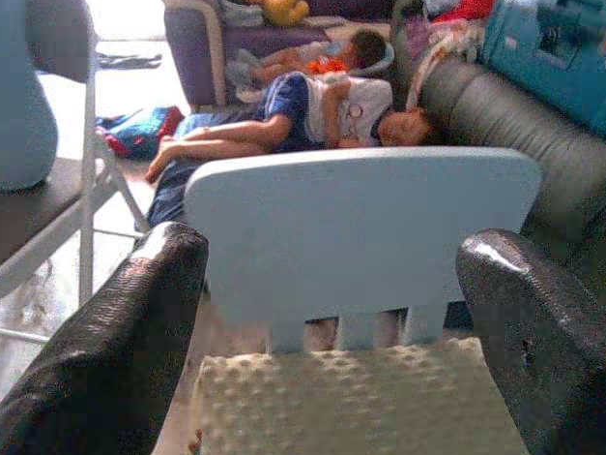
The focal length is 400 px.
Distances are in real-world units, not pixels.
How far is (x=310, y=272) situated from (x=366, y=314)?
0.108 m

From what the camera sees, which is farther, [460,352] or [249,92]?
[249,92]

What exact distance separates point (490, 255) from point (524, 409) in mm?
31

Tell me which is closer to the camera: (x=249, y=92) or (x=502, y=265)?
(x=502, y=265)

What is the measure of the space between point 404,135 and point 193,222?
87.2 cm

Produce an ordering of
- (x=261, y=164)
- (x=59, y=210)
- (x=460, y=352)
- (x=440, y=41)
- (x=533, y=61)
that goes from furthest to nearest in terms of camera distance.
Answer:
(x=440, y=41), (x=533, y=61), (x=59, y=210), (x=460, y=352), (x=261, y=164)

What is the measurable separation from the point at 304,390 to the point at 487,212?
0.280m

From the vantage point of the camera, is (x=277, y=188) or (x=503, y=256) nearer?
(x=503, y=256)

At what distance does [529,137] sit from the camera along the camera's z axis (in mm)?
950

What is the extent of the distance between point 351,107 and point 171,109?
0.730 meters

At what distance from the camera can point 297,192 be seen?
14.96 inches

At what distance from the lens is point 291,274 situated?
0.423m

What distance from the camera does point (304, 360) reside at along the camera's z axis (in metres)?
0.452

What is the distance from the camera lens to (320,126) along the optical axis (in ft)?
3.798

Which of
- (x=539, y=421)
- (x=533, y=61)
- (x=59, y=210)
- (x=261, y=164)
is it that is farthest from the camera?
(x=533, y=61)

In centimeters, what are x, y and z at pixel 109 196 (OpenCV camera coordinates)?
(-36.1, -5.8, 73.9)

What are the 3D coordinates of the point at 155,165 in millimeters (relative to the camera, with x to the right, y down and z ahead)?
(-389, -164, 1040)

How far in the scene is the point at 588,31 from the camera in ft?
2.823

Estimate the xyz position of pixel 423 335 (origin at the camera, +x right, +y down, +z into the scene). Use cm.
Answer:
(15.7, 14.0, 51.0)

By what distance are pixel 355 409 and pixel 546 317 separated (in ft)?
1.276

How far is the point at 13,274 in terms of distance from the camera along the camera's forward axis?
0.557 meters

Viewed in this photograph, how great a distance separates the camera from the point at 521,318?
74 millimetres

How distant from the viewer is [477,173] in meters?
0.410
